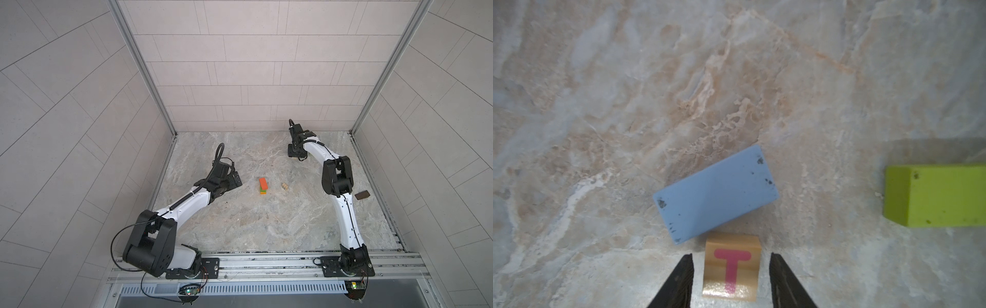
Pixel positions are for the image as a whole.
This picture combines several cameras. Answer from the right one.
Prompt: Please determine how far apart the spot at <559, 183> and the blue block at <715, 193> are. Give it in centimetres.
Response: Close to 9.7 centimetres.

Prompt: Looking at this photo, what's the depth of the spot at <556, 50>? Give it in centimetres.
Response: That's 9.9 centimetres.

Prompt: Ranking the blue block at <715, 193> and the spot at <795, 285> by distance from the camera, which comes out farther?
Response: The blue block at <715, 193> is more distant.

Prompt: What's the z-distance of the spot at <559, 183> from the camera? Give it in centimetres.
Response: The depth is 10.5 centimetres.

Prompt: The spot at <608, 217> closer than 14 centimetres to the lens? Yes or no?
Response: Yes

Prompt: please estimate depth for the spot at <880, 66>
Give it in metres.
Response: Approximately 0.098 metres.

